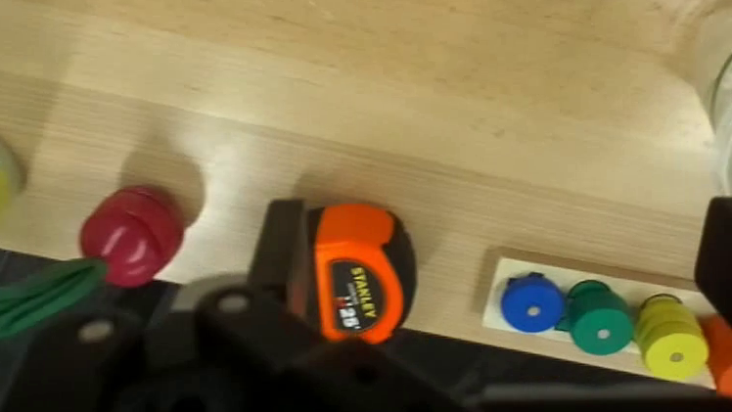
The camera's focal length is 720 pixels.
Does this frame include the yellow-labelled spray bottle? no
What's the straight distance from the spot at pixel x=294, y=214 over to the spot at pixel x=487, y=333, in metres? 0.330
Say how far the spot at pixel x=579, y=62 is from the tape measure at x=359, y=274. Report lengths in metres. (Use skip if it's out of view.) 0.159
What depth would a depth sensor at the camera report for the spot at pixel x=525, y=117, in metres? 0.381
